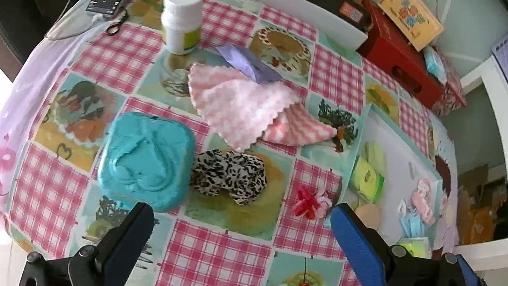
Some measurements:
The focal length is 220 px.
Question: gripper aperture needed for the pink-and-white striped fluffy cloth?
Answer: 3.4 inches

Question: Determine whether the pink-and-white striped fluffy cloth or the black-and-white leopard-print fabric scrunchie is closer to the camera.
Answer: the black-and-white leopard-print fabric scrunchie

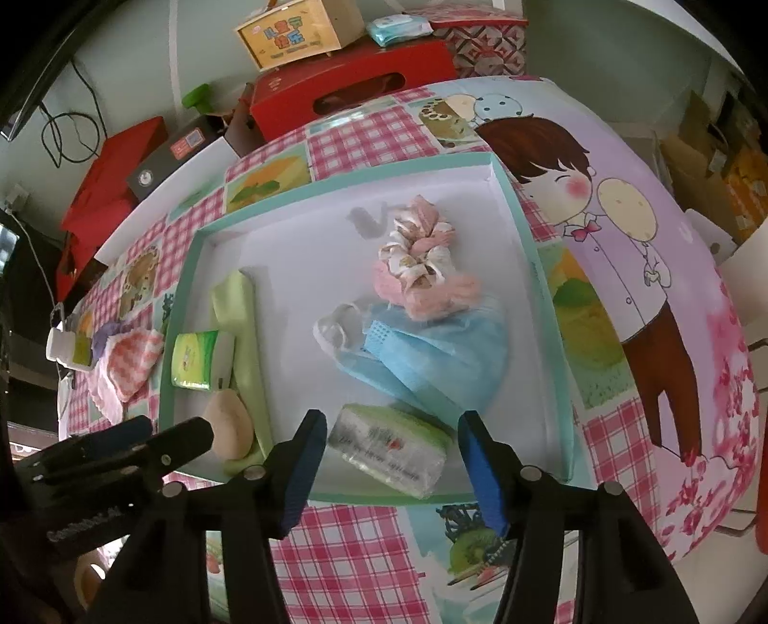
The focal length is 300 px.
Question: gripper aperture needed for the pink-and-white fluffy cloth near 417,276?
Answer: 2.0 inches

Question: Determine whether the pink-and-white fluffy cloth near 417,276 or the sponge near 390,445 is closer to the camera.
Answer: the sponge

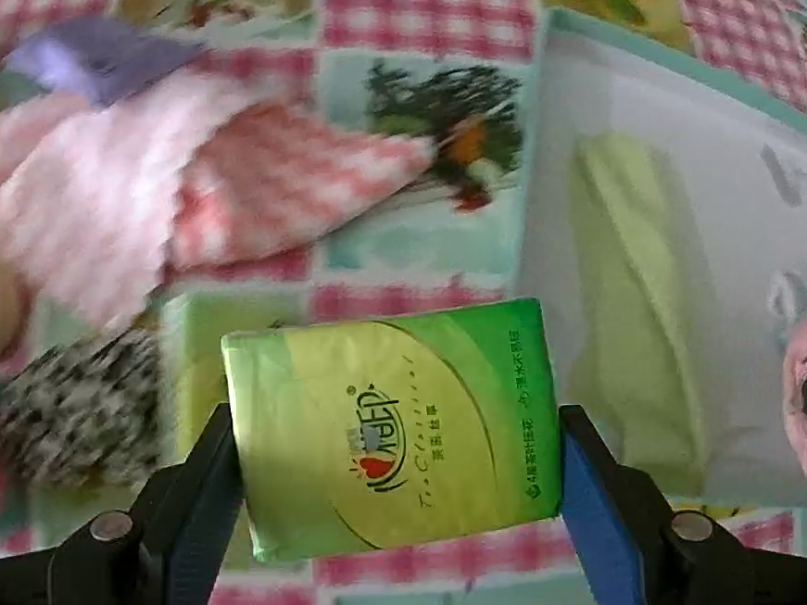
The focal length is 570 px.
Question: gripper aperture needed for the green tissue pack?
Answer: 2.4 inches

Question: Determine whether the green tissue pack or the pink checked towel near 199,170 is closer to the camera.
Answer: the green tissue pack

